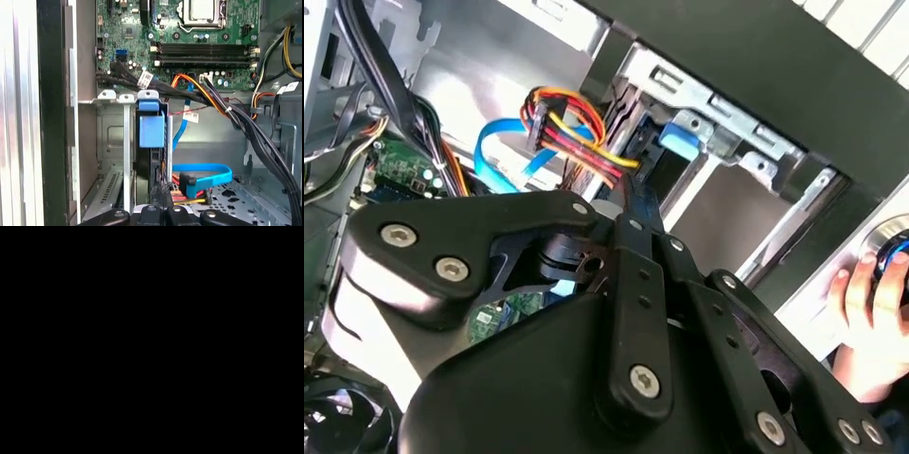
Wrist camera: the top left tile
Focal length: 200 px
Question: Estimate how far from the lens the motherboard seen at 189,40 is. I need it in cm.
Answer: 30.0cm

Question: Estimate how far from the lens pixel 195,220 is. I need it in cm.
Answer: 10.5cm

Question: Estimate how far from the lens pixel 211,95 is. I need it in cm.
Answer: 25.9cm

